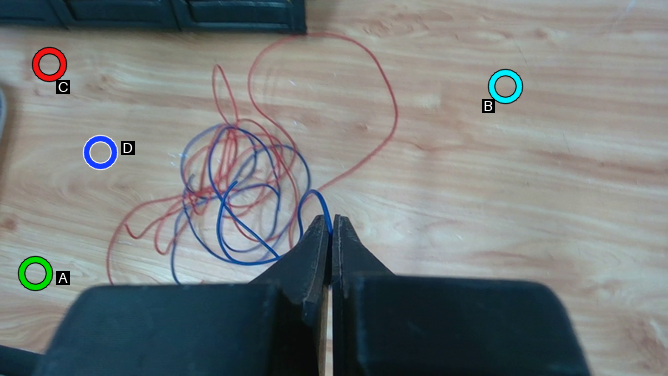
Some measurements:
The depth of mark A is 333 millimeters.
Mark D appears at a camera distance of 340 millimeters.
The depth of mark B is 302 millimeters.
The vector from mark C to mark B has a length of 466 millimeters.
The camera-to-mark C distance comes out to 359 millimeters.
